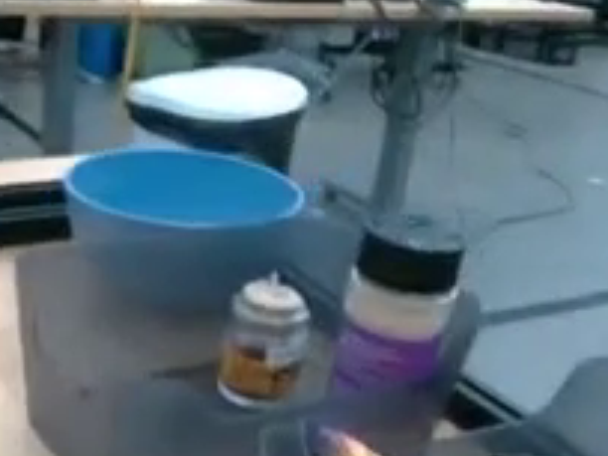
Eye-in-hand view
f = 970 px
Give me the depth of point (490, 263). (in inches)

124.7in

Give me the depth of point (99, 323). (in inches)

20.1in

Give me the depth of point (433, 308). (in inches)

17.5in

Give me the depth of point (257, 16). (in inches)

98.5in

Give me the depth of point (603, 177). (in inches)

166.0in

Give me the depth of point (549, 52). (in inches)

239.7in

